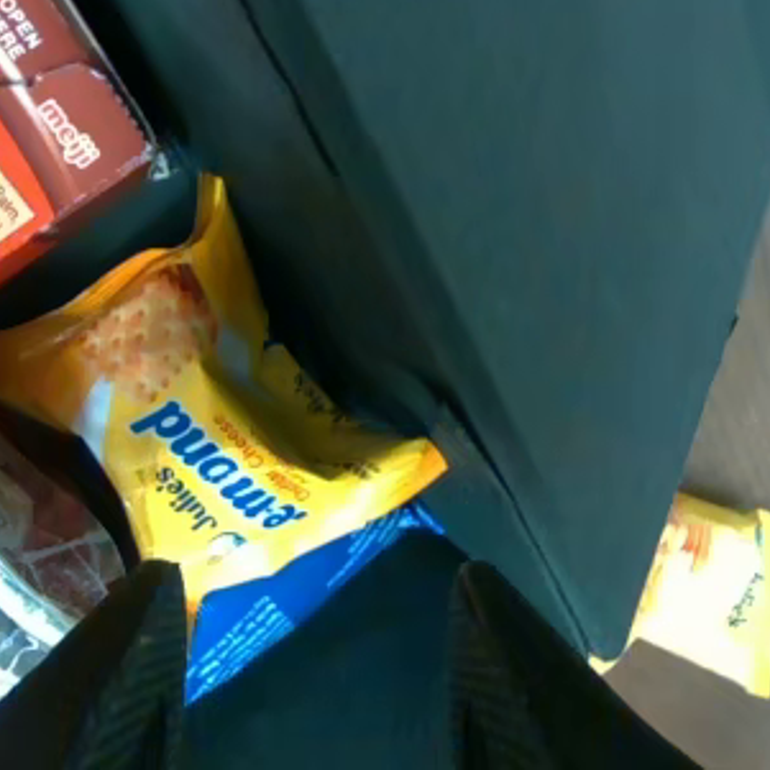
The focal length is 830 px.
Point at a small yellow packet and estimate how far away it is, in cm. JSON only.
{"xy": [717, 587], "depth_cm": 28.1}
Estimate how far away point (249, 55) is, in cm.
10.9
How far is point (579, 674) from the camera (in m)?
0.067
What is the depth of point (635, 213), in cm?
17.9
